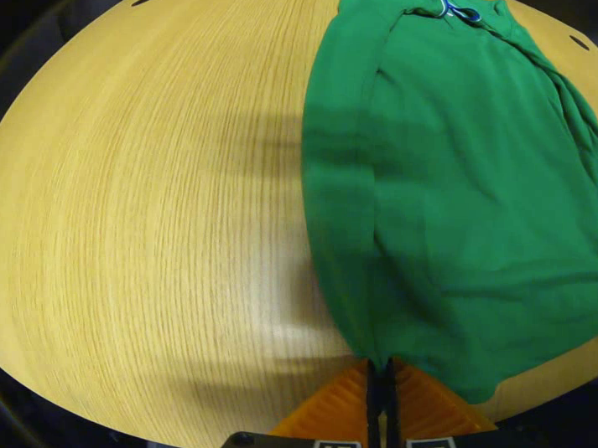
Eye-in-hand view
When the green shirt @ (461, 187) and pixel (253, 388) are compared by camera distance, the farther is the green shirt @ (461, 187).
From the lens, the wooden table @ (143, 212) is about 6.1 inches away.
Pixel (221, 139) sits 6.8 inches from the camera.
